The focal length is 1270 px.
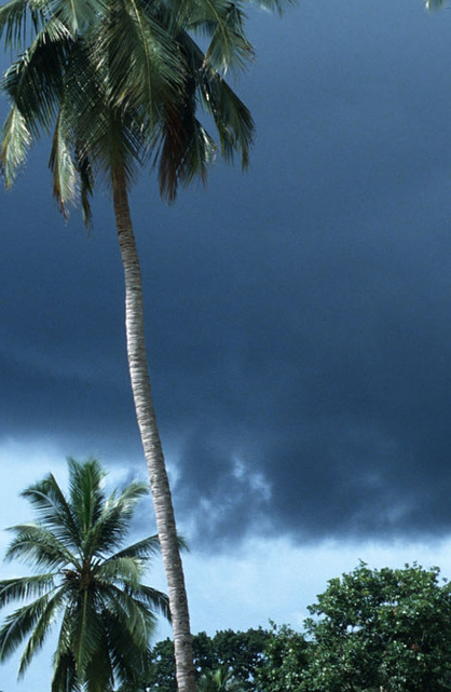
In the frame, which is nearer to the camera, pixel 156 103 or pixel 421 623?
pixel 156 103

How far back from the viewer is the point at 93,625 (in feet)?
124

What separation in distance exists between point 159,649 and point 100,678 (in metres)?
25.0

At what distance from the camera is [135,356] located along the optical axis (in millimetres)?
18965

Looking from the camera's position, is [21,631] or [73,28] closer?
[73,28]

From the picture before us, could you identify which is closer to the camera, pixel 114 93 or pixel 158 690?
pixel 114 93

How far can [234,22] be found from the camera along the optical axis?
777 inches

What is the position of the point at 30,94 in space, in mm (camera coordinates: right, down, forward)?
(-2877, -3723, 19128)

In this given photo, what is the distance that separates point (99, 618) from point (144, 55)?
24261 millimetres

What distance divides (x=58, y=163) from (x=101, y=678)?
72.0 feet

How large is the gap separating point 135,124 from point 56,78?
1374 mm

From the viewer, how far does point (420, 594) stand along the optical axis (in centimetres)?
3519

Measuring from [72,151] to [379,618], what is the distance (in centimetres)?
1979

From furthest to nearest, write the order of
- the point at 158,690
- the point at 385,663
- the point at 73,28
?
1. the point at 158,690
2. the point at 385,663
3. the point at 73,28

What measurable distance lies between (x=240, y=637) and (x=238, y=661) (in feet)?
4.01

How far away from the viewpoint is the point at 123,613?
38.4m

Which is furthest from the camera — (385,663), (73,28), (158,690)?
(158,690)

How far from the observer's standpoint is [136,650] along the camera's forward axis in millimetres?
38413

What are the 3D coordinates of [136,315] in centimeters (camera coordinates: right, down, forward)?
(-133, -45, 1914)

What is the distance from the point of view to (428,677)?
34.9 meters

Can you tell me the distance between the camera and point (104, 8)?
17.4 m

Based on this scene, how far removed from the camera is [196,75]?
20.1 m

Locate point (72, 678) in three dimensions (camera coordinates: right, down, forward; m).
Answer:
(-4.64, 10.13, 38.81)
